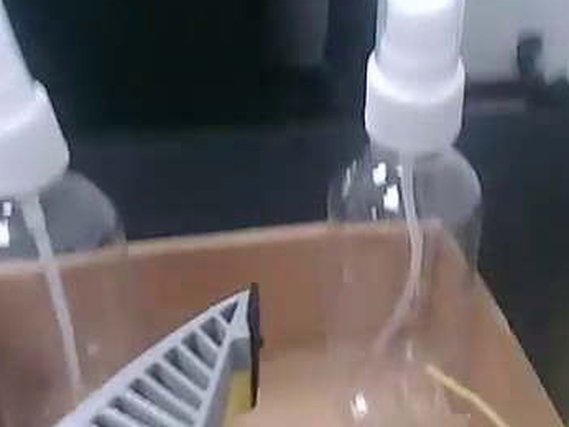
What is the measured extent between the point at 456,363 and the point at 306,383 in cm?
5.9

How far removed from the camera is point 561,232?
34.8 cm

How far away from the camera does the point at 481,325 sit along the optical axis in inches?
9.35

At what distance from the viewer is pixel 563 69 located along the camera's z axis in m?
1.403

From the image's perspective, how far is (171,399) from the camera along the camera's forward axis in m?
0.103

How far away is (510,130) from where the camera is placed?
434 mm

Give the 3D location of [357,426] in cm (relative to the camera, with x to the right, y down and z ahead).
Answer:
(2.5, 7.3, 25.8)

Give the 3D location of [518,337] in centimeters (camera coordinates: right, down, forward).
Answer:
(9.3, 4.9, 29.2)

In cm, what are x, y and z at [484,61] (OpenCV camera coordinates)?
(38.8, -29.6, 142.1)

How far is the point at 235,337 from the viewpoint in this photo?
117 millimetres

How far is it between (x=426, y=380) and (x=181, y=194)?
0.601 ft

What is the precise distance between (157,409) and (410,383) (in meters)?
0.161

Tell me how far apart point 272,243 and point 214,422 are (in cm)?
15.7

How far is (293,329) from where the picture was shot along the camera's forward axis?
28.2 cm

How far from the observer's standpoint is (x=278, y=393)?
0.271 m

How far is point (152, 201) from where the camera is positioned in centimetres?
38.3
